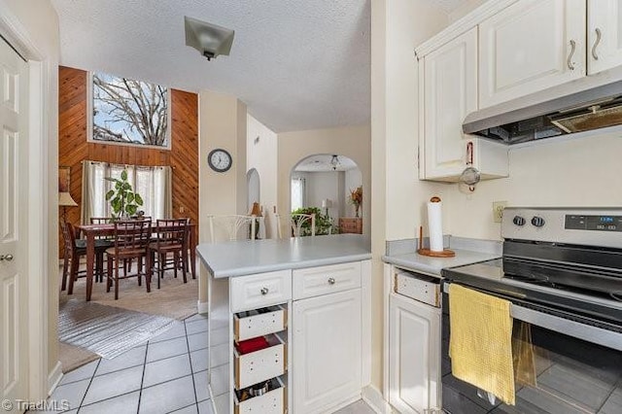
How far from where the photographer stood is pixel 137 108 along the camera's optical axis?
663 centimetres

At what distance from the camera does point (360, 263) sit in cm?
161

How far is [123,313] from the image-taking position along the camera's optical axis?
2980 mm

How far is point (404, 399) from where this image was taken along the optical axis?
1.42m

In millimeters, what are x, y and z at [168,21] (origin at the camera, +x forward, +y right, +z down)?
(1967, -986, -1282)

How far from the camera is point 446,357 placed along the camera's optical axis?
1.17m

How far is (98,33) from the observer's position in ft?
6.88

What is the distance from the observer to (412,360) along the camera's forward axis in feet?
4.50

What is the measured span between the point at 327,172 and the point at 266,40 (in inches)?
329

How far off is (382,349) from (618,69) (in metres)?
1.50

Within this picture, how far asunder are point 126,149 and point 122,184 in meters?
2.58

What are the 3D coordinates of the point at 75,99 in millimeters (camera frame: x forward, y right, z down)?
(5855, -4859, -2214)

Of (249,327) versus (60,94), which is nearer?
(249,327)

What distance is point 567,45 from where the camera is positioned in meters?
1.09

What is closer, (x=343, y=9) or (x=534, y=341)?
(x=534, y=341)

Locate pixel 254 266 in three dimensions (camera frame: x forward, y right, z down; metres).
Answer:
(1.28, -0.26, 0.27)

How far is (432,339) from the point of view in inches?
50.1

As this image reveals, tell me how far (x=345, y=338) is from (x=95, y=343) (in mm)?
2143

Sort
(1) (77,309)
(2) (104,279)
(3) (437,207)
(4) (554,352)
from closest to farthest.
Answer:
(4) (554,352), (3) (437,207), (1) (77,309), (2) (104,279)

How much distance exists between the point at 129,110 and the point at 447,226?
7.30 metres

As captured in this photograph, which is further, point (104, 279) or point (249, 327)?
point (104, 279)

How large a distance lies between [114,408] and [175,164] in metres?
6.06

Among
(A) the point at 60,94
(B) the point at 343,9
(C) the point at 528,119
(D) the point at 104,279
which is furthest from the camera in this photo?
(A) the point at 60,94
